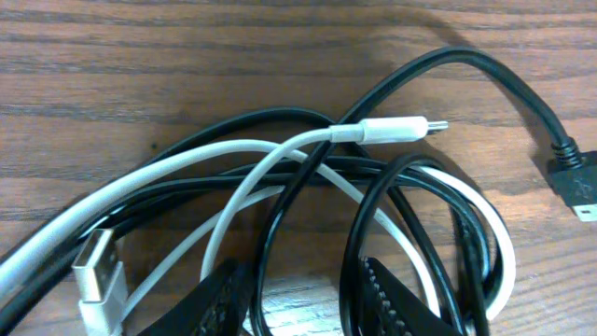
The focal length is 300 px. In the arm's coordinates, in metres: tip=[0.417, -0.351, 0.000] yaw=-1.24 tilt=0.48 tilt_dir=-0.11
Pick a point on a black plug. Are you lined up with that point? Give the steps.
Black plug: at (573, 167)
Where the gripper would land: (294, 270)
Offset right in the image ≈ 0.102 m
Offset up in the image ≈ 0.035 m
Image right, in the arm's axes = (cos(yaw), sin(yaw)) = (cos(-1.24), sin(-1.24)) = (0.325, -0.946)
Image up, in the arm's axes = (-sin(yaw), cos(yaw)) = (0.946, 0.325)
Move = offset right · image right + offset up · image up = 0.102 · (0.325, -0.946) + 0.035 · (0.946, 0.325) = (0.066, -0.085) m
Target = tip + move = (0.417, -0.351) + (0.066, -0.085) = (0.483, -0.436) m
Distance to move = √(0.066² + (-0.085)²) = 0.108 m
Lined up (within 0.02 m)? 0.108 ≥ 0.02, so no
